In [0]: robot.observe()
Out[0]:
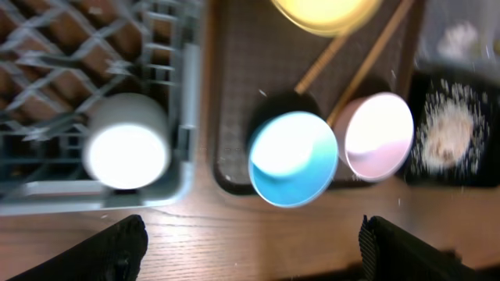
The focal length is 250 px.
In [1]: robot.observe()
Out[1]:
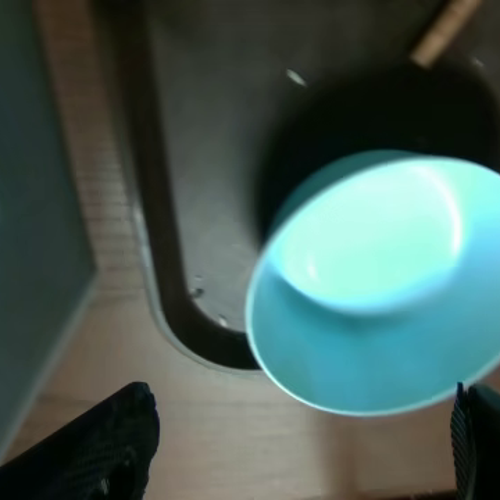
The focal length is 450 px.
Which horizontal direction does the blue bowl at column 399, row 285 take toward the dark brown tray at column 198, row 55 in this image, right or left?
Left
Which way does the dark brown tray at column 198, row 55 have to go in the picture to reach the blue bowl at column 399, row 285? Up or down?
Down
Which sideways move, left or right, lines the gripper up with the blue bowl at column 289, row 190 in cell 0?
Right
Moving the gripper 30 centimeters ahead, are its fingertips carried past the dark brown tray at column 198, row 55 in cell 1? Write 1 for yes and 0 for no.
1
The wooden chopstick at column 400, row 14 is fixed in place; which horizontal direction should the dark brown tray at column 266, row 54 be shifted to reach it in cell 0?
Right
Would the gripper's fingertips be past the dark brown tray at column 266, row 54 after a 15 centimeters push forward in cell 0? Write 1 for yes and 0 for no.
0
